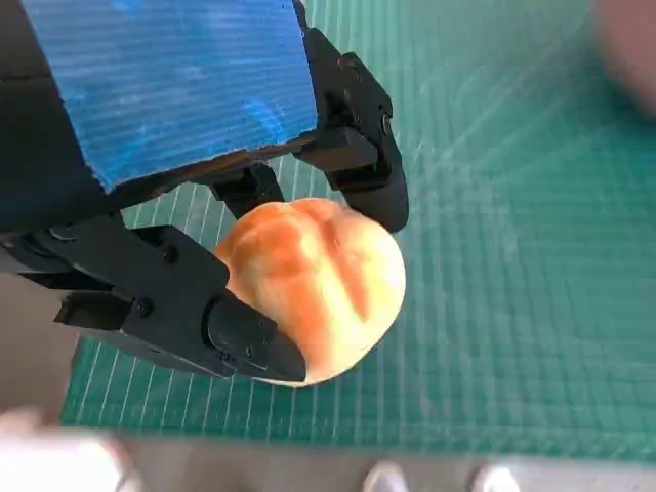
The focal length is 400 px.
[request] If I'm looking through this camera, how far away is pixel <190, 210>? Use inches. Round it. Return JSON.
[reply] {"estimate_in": 9}
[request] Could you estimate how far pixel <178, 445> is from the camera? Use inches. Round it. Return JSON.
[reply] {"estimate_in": 7}
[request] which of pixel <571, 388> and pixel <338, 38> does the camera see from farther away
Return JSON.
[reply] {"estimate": "pixel <338, 38>"}
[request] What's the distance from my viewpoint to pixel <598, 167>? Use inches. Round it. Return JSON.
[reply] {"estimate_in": 9}
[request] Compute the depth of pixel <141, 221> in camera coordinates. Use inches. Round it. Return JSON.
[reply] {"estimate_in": 9}
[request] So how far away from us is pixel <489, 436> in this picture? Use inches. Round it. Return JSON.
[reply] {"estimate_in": 7}
